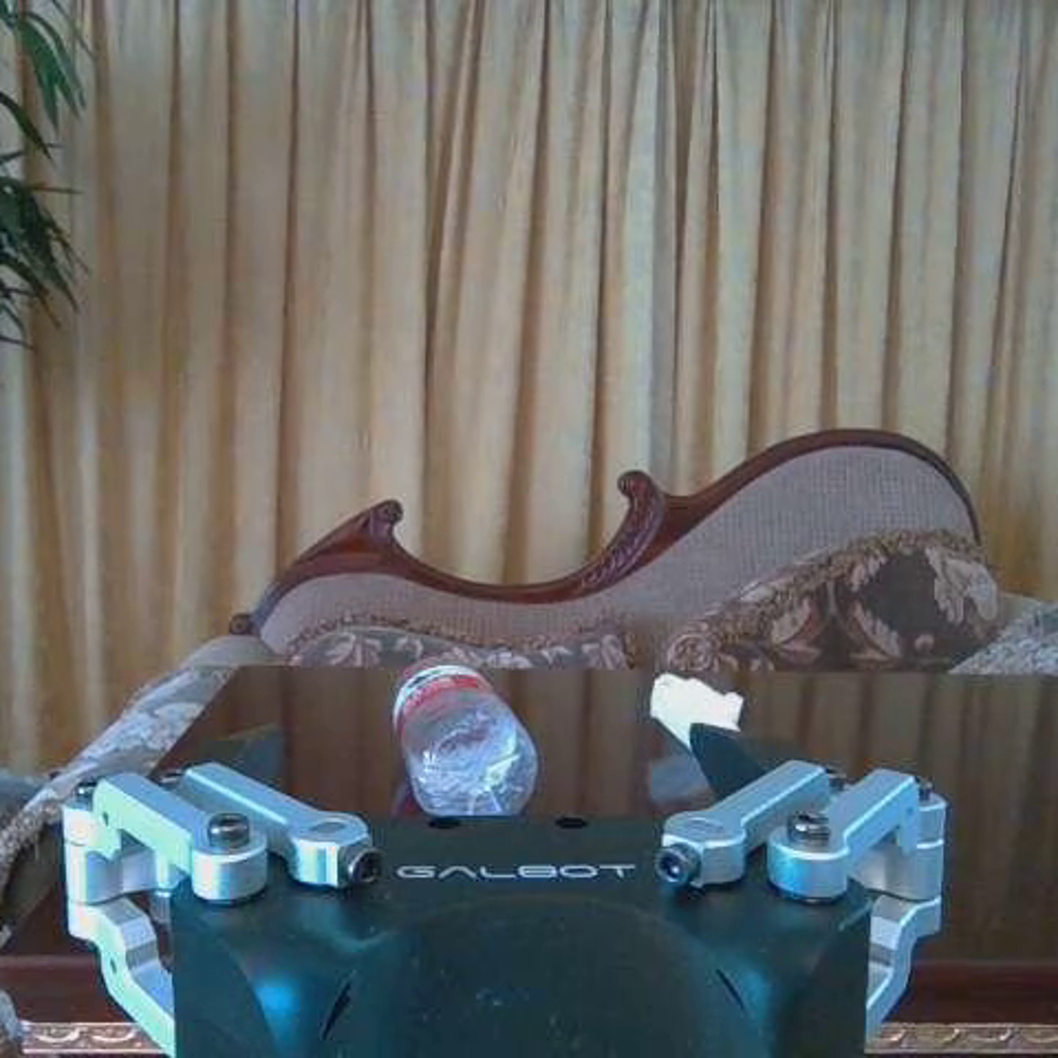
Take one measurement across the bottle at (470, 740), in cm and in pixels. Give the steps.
Real span ≈ 7.0 cm
Edges: (400, 740), (532, 740)
Span in pixels = 532 − 400 = 132 px
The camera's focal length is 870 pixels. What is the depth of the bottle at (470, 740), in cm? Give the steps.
Depth = focal length × real span ÷ span in pixels = 870 × 7.0 ÷ 132 = 46.1 cm
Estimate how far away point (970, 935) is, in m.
0.361
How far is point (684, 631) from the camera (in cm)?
177.0
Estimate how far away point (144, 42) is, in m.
2.325
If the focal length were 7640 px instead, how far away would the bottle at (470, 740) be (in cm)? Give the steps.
Depth = focal length × real span ÷ span in pixels = 7640 × 7.0 ÷ 132 = 405.2 cm
